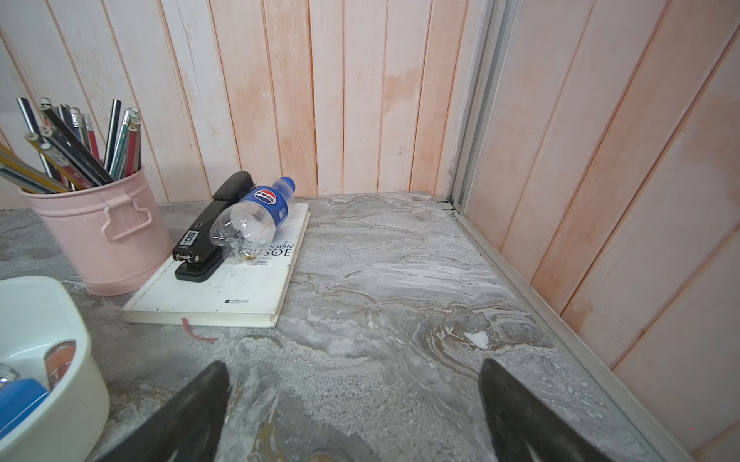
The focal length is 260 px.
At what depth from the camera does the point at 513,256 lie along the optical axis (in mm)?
406

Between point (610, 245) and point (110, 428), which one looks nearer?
point (110, 428)

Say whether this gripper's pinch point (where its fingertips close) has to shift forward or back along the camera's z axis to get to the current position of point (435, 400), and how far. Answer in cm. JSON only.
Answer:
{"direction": "forward", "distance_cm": 11.0}

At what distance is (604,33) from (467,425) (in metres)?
0.382

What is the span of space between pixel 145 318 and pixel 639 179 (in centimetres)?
49.8

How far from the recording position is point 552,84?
1.084ft

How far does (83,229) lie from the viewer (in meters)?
0.250

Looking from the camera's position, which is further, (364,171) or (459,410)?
(364,171)

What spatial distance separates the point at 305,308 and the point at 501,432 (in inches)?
8.76

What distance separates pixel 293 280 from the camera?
315mm

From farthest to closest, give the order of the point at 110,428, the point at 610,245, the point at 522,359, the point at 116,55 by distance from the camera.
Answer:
the point at 116,55
the point at 610,245
the point at 522,359
the point at 110,428

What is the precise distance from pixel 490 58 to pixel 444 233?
0.273 metres

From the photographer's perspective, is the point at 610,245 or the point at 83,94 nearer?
the point at 610,245

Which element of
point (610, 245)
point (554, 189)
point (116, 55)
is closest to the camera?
point (610, 245)

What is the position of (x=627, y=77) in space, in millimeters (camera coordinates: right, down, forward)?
(268, -138, 253)

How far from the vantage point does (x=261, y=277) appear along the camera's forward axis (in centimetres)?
29.2

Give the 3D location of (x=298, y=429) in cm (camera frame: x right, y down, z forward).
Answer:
(-4.1, 13.7, 18.8)

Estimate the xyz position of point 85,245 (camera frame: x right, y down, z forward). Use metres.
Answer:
(-0.269, 0.016, 0.257)

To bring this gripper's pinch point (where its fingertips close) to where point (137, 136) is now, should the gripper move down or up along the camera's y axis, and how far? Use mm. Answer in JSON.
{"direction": "up", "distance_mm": 132}

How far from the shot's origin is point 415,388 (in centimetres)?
21.3

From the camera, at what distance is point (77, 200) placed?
0.238 meters

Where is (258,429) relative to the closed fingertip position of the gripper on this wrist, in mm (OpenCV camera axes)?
(-71, 86, 92)

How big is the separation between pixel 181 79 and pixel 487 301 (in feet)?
1.763

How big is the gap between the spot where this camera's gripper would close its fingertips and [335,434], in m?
0.127

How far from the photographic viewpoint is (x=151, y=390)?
20.8 cm

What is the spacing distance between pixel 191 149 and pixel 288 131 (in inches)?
6.87

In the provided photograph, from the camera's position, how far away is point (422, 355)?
0.777 feet
